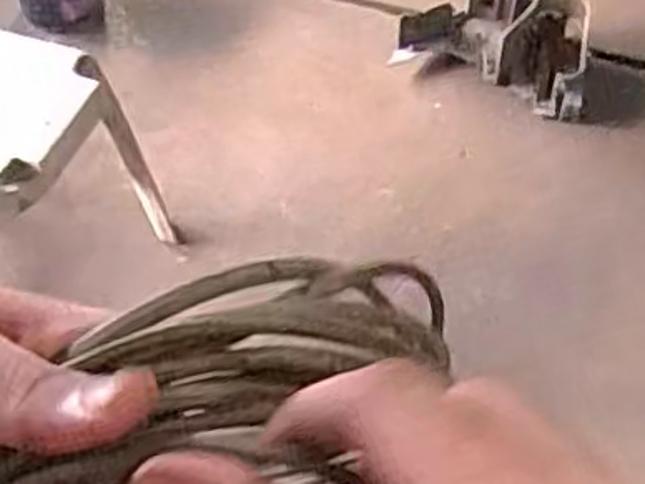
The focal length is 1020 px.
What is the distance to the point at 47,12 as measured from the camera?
6.883 feet

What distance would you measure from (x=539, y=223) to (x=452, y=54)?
0.390 metres

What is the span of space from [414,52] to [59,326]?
1.717 metres

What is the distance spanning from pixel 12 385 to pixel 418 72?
1.742 meters

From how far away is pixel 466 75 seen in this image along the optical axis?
193.2cm

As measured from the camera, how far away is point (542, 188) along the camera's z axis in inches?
71.67

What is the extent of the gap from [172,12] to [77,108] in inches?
29.48

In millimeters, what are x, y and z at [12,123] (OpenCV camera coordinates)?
(-414, -159, 1413)

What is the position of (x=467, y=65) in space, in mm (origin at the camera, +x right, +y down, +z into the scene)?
(279, -338, 1930)

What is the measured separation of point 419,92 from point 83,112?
728mm

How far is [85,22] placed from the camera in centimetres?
210.0

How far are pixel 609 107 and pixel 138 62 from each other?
92.1 centimetres

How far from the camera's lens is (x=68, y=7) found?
208.0 cm

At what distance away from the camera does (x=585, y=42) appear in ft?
6.282

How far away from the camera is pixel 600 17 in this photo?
205.5 centimetres

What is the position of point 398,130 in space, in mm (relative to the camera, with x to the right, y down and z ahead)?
(142, -208, 1895)

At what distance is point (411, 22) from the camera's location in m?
1.951

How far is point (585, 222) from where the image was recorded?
69.24 inches
